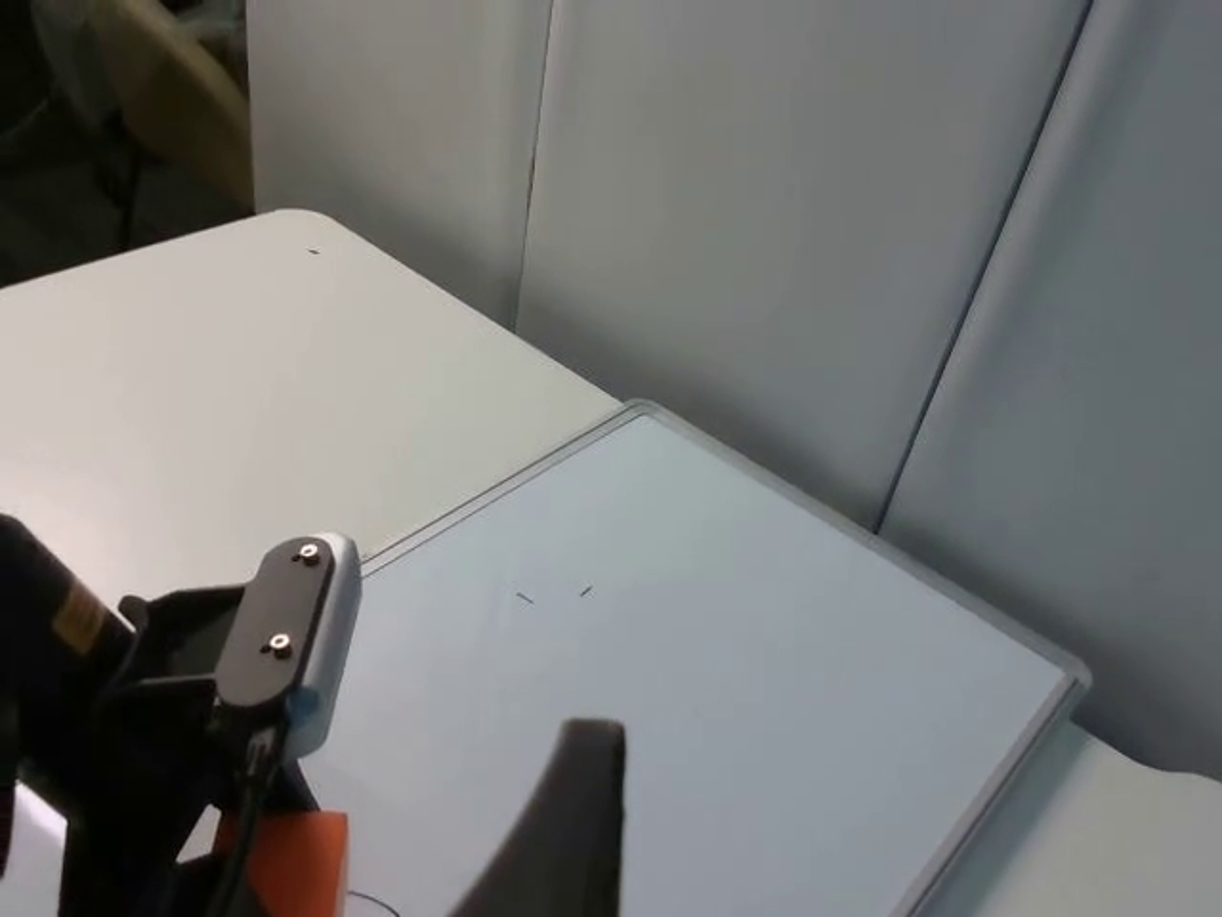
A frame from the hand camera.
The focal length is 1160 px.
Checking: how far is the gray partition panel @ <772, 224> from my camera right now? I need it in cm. ~82.8 cm
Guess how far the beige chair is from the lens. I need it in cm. ~183.6 cm
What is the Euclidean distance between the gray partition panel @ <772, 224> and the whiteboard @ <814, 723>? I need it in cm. ~35.3 cm
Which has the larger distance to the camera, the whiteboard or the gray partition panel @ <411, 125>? the gray partition panel
